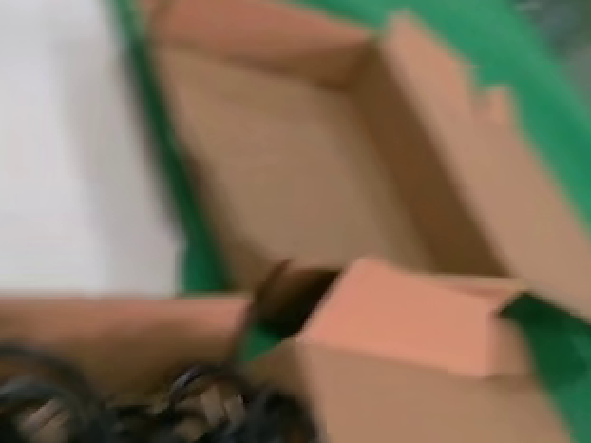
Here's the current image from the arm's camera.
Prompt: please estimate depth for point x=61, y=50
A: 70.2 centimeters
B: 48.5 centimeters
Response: B

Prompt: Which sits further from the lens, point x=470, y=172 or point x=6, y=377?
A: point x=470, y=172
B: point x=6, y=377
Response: A

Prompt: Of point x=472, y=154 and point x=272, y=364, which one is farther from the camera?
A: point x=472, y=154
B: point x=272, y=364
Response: A

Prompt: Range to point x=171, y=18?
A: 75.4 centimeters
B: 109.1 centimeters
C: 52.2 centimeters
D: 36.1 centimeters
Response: C

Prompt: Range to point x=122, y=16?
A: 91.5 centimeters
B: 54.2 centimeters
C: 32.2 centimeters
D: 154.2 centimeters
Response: B

